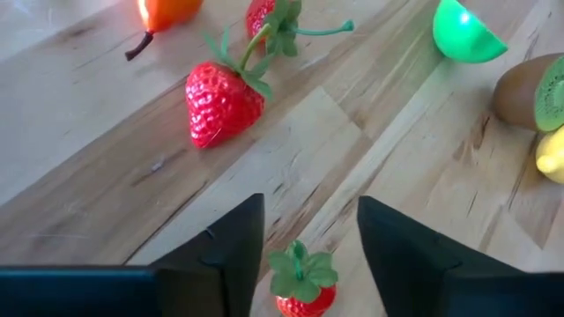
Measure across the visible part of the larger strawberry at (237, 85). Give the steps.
True span ≈ 3.2 cm
Endpoints: (185, 89), (267, 84)
Apparent span = sqrt((267 - 185)^2 + (89 - 84)^2) = 82 px
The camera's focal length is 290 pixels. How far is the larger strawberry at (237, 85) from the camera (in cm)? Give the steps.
Distance = focal length * true span / apparent span = 290 * 3.2 / 82 = 11.3 cm
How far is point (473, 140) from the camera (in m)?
0.183
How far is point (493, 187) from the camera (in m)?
0.179
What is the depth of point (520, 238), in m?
0.177
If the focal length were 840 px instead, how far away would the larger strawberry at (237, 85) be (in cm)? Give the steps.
Distance = focal length * true span / apparent span = 840 * 3.2 / 82 = 32.8 cm
